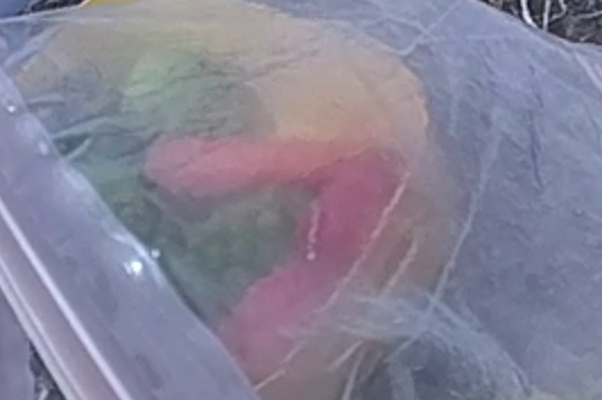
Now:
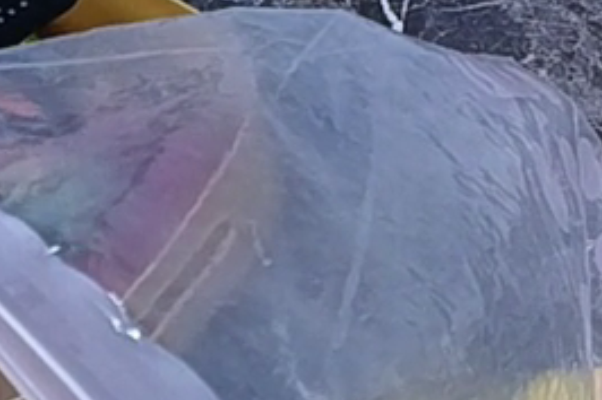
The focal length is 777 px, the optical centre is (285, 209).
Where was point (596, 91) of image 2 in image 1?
out of view
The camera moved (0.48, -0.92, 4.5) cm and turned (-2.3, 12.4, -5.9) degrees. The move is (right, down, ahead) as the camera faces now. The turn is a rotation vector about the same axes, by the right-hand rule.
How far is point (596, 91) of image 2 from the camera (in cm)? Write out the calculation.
Same point in image 1: out of view, so can't triangulate
Estimated depth ≈ 41.3 cm
